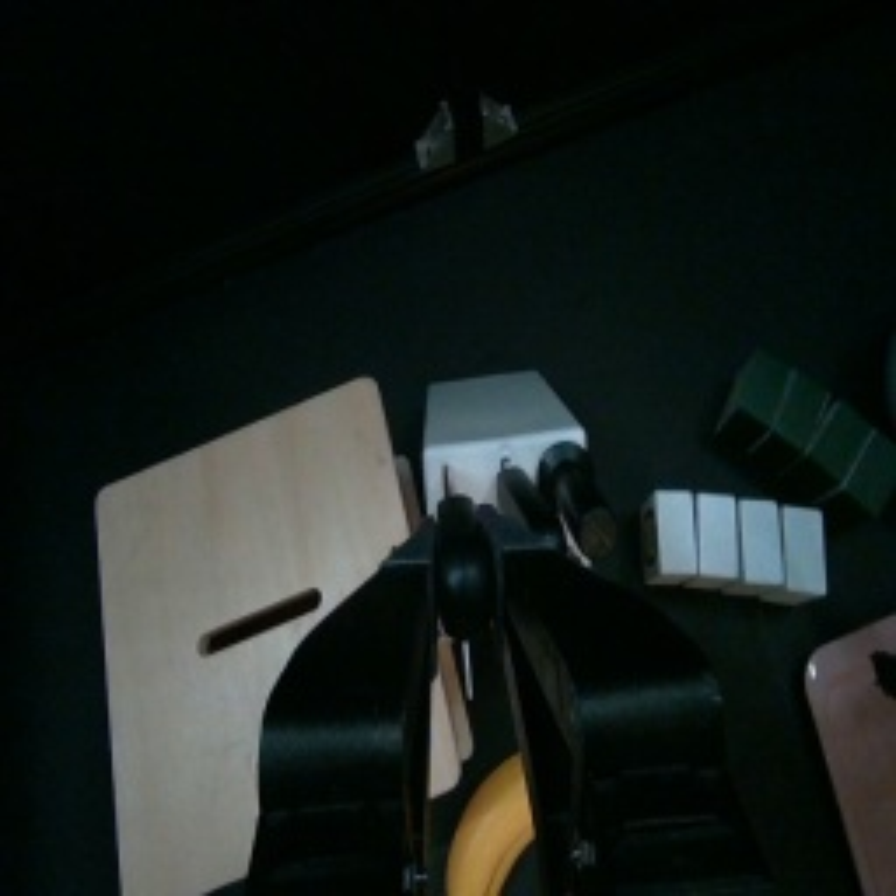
Say the depth of the white box located at (666, 519).

about 0.32 meters

What's the grasp width for the white box located at (666, 519)?

about 0.03 meters

